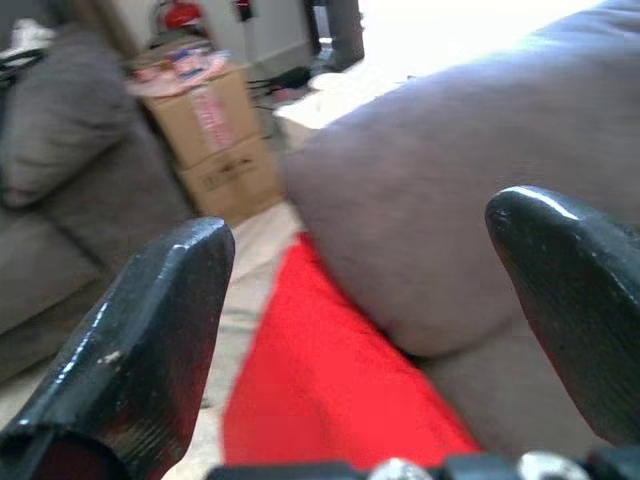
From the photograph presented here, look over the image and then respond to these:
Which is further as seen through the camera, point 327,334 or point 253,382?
point 253,382

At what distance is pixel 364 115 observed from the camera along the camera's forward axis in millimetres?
423

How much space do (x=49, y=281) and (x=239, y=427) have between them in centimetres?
56.7

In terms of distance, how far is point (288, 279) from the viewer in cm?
42.7

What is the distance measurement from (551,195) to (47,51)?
1064 millimetres

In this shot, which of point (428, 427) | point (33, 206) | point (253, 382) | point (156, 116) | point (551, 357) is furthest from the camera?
point (156, 116)

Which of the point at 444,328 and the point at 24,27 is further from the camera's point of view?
the point at 24,27

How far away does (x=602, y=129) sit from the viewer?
39.6 cm

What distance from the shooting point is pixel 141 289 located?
63mm

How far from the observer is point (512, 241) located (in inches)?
3.65

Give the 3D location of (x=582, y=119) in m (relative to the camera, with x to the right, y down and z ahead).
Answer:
(0.261, -0.112, 0.395)

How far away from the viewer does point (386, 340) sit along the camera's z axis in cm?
38.1

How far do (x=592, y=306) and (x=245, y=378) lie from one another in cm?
45.5

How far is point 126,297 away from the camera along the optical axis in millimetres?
62

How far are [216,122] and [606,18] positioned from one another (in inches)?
31.14

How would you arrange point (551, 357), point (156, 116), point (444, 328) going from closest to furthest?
point (551, 357)
point (444, 328)
point (156, 116)

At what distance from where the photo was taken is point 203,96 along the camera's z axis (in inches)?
37.52

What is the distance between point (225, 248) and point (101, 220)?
2.714 ft

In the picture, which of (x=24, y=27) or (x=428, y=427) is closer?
(x=428, y=427)

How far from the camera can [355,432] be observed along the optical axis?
0.316 m

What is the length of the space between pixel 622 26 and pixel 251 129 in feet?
2.609

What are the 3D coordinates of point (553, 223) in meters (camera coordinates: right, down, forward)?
(0.045, -0.002, 0.077)

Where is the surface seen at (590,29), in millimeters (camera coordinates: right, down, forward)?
(320, -239, 473)
